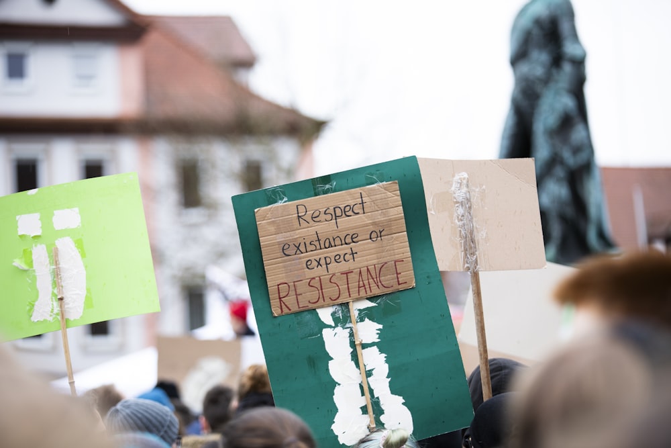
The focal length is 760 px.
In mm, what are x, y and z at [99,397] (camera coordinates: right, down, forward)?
(-1153, 849, 3695)

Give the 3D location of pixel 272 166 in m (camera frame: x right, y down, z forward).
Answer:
(-1.72, -1.56, 20.50)

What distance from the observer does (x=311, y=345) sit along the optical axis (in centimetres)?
262

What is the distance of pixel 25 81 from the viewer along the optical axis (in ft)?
78.4

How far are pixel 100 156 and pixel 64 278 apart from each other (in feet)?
73.4

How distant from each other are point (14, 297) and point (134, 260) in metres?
0.49

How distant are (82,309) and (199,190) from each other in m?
20.5

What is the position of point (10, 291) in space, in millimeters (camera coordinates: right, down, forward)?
(-1284, 268, 2986)

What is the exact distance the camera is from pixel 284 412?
63.4 inches

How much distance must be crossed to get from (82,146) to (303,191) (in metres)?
22.9

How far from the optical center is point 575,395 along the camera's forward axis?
1.00 m

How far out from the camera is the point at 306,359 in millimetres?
2611

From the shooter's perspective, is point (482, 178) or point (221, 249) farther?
point (221, 249)

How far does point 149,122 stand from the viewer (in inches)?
908

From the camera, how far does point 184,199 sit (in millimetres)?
23797

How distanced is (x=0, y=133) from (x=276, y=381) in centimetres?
2384

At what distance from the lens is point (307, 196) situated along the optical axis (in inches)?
106

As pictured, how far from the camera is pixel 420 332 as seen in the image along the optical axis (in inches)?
104

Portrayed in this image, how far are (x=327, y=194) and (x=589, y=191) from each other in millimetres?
7511

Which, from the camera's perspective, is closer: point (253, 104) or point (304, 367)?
point (304, 367)
